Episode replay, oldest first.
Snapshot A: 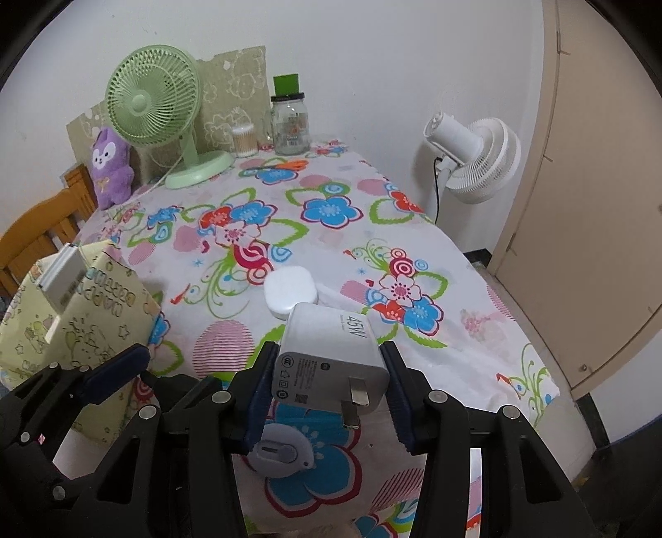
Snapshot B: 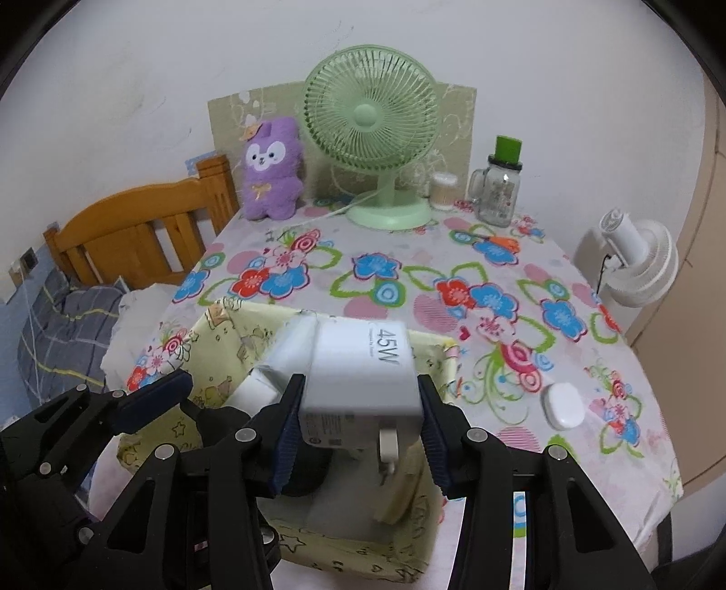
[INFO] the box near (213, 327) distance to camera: 208mm.
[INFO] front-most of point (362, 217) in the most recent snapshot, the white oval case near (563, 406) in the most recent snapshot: The white oval case near (563, 406) in the most recent snapshot.
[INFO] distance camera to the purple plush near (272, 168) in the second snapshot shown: 476mm.
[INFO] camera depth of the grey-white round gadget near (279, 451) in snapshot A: 133mm.
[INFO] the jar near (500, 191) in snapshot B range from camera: 461mm.
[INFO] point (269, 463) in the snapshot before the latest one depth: 129mm.
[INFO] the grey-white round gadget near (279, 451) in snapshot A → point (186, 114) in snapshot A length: 502mm.
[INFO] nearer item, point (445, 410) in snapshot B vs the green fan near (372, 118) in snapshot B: Point (445, 410) in snapshot B.
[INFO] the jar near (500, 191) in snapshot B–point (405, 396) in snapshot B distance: 517mm.
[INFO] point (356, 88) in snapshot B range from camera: 298mm.
